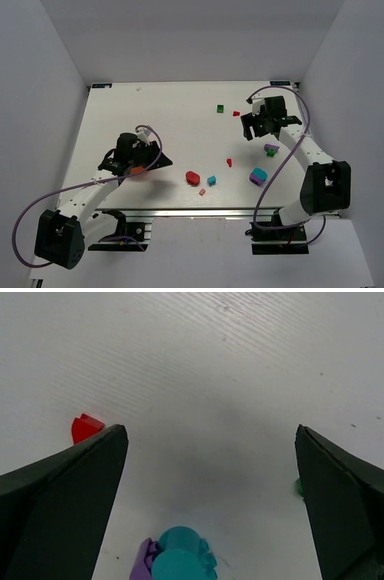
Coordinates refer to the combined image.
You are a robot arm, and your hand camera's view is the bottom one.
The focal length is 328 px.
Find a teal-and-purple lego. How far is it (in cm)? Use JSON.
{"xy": [176, 571], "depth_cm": 24.9}
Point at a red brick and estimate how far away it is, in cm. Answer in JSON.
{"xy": [85, 429], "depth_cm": 24.6}
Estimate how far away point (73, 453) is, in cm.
10.6
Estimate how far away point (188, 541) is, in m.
0.260
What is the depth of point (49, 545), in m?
0.087
